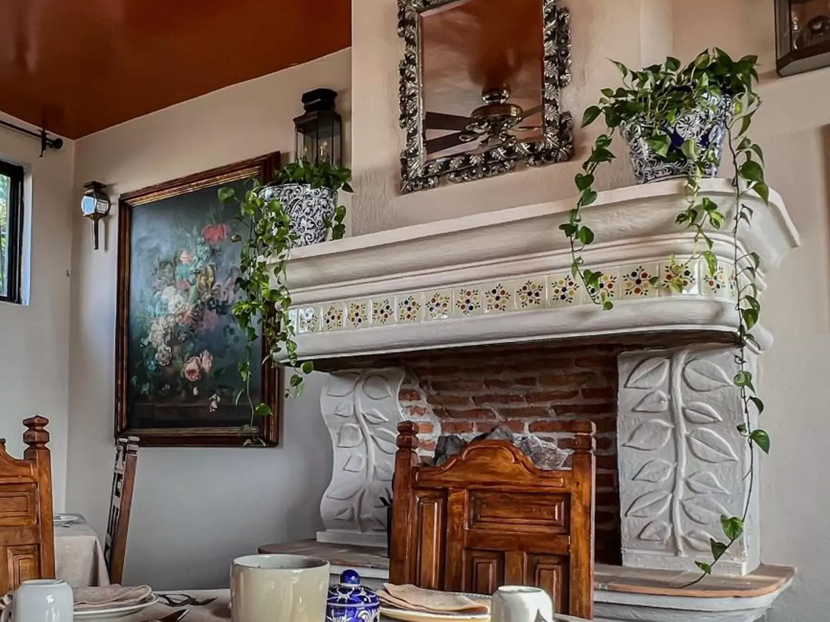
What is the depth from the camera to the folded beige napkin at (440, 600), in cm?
128.1
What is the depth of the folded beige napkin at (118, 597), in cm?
129.3
